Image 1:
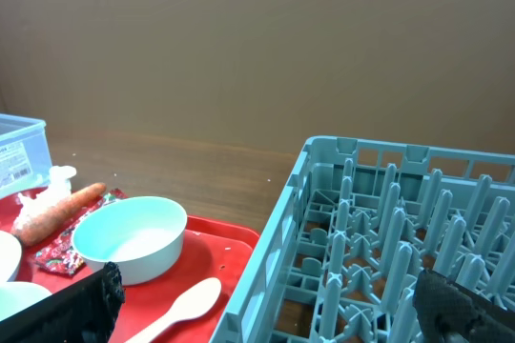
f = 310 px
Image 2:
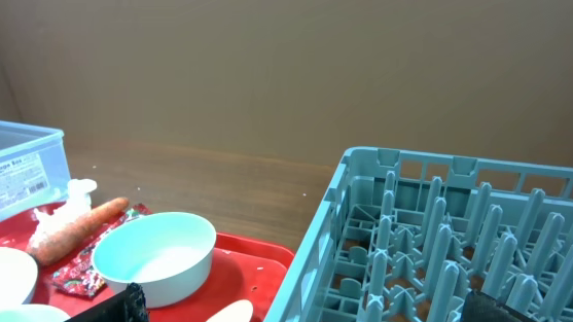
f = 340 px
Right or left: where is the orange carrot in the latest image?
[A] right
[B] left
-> [B] left
